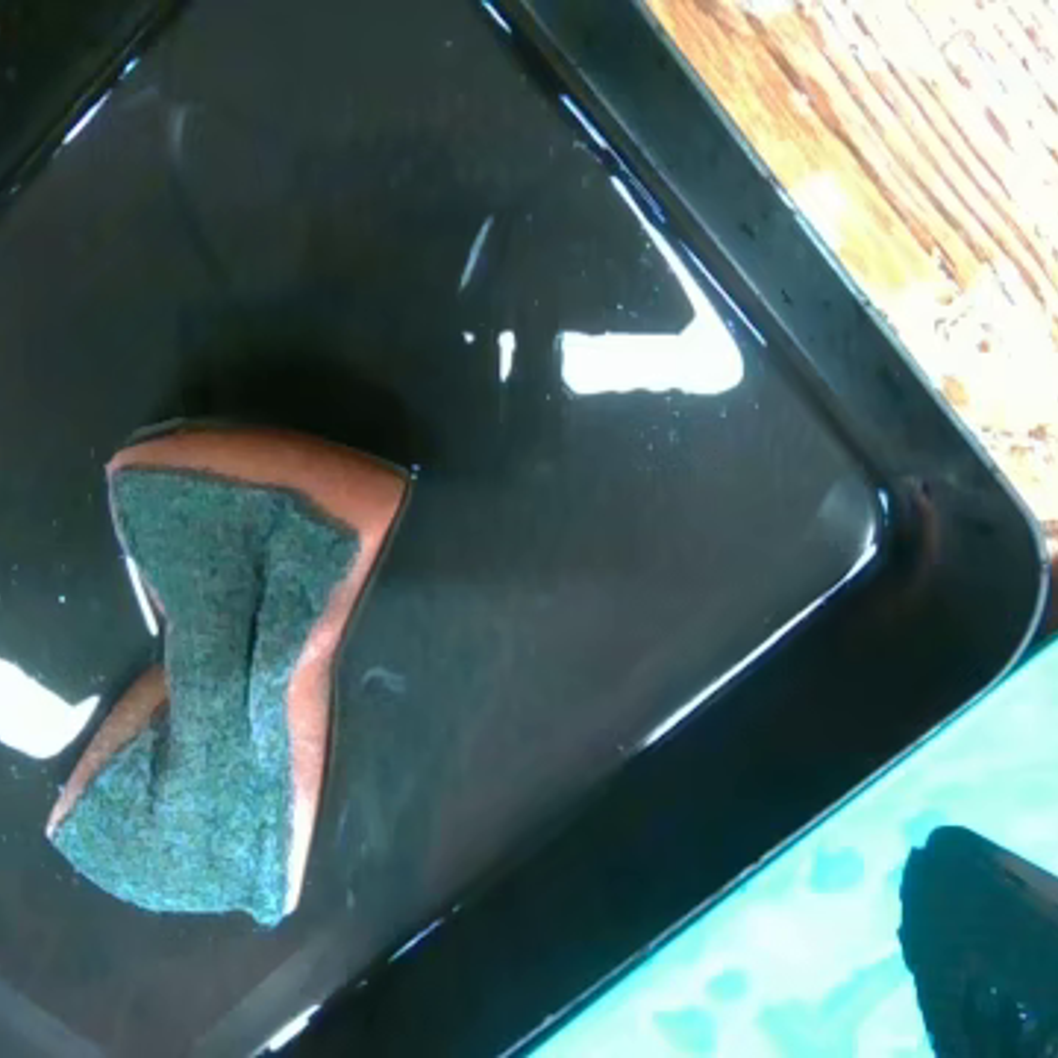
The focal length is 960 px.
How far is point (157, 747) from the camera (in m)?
0.18
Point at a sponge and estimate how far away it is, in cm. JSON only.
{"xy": [254, 509], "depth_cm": 16.0}
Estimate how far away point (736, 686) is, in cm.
20.6
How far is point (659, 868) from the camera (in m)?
0.19
